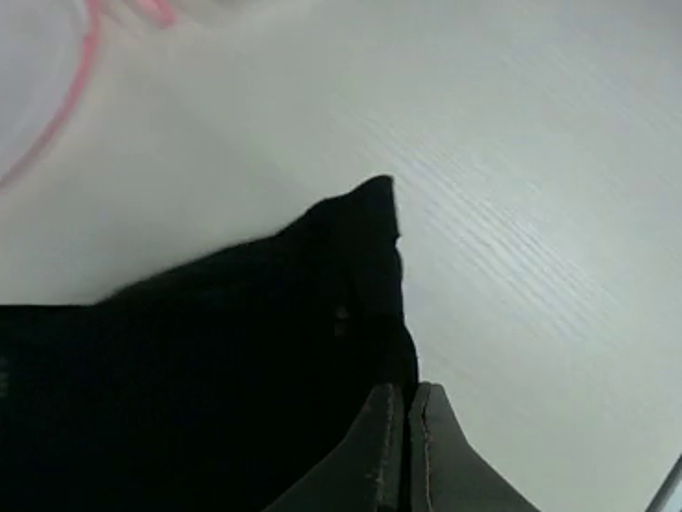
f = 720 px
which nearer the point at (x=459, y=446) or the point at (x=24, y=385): the point at (x=459, y=446)
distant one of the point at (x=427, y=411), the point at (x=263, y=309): the point at (x=263, y=309)
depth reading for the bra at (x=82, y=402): 11.3 in
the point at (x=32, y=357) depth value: 11.4 in
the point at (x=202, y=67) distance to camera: 12.6 in
